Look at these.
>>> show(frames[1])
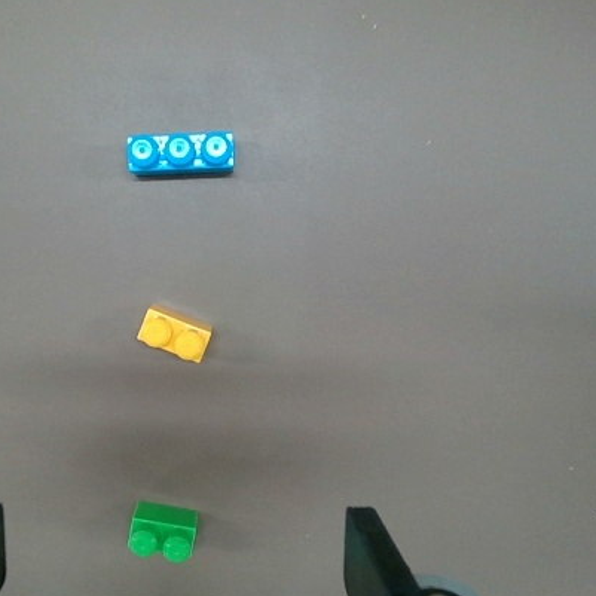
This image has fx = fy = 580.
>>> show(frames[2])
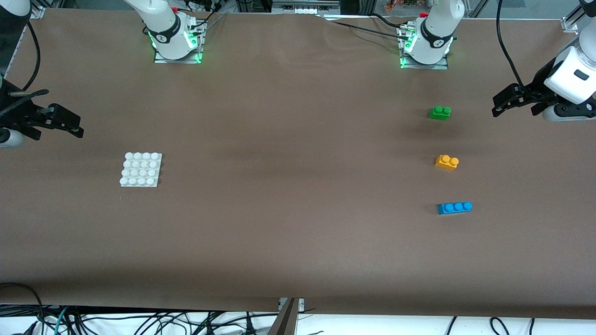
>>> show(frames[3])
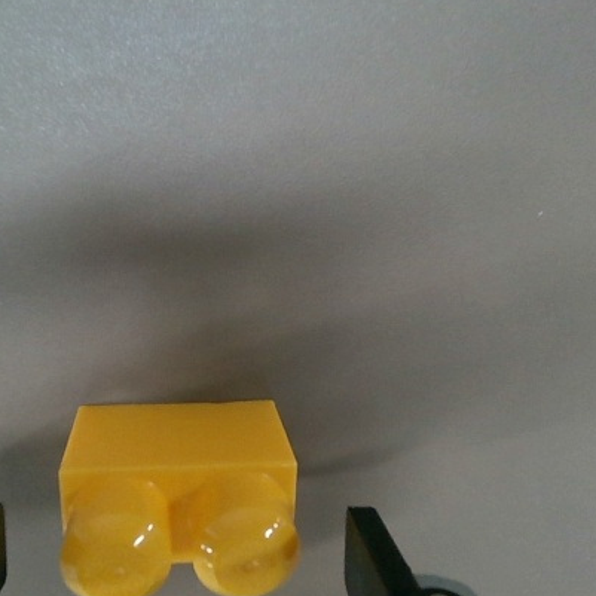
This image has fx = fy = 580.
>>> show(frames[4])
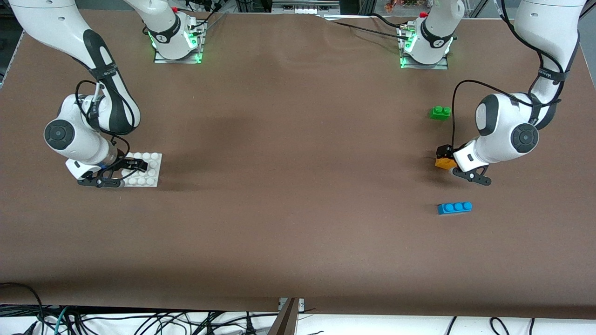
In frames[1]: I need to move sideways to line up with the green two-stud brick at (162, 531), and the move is 3.9 centimeters to the left.
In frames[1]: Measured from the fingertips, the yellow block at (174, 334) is 36.2 centimeters away.
